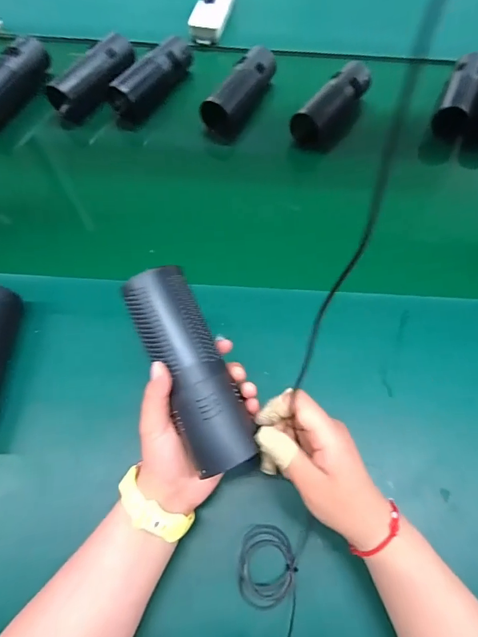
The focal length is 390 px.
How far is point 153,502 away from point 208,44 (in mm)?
774

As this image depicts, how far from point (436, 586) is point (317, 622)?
0.458 ft

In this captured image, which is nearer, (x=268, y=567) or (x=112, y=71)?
(x=268, y=567)

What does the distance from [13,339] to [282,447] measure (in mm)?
317

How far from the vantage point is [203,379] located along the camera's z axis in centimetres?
29.3

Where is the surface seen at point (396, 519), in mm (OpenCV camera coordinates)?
(117, 149, 287)

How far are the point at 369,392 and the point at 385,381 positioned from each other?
2.4 cm

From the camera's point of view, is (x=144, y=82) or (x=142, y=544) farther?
(x=144, y=82)

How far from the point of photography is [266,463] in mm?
311

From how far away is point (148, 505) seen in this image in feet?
0.986

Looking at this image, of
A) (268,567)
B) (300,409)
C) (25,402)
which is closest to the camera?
(300,409)

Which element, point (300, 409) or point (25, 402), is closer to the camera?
point (300, 409)

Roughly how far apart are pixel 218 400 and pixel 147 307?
0.295ft

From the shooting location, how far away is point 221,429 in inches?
11.30

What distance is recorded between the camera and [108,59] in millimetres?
628

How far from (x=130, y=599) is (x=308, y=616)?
6.95 inches

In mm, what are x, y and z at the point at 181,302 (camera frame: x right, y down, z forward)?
(-44, -13, 308)

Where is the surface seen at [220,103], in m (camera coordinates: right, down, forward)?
(-0.027, -0.326, 0.577)

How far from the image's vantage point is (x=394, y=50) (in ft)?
3.664

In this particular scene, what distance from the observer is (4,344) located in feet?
1.384

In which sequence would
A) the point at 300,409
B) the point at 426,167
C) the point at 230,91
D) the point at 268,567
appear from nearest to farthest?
the point at 300,409 → the point at 268,567 → the point at 230,91 → the point at 426,167

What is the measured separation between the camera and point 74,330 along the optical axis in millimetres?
471

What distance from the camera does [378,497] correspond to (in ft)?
0.976
